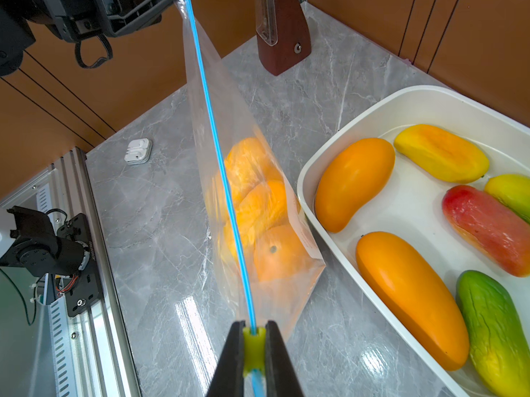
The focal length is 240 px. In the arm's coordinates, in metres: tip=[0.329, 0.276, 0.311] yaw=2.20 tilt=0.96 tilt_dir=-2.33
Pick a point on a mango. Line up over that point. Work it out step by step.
Mango: pixel (498, 351)
Where the gripper would land: (256, 334)
Offset right in the image ≈ 0.204 m
Offset up in the image ≈ -0.015 m
Image right, in the arm's axes = (cos(yaw), sin(yaw)) = (cos(2.20), sin(2.20)) = (-0.589, 0.808)
Image up, in the arm's axes = (-sin(yaw), cos(yaw)) = (-0.808, -0.589)
Move = offset right · image right + offset up · image up = 0.204 · (-0.589, 0.808) + (-0.015) · (-0.808, -0.589) = (-0.108, 0.174) m
New position = tip + move = (0.329, 0.276) + (-0.108, 0.174) = (0.221, 0.450) m
Distance to move = √((-0.108)² + 0.174²) = 0.205 m
Lined up before moving (within 0.02 m)? 0.205 ≥ 0.02, so no
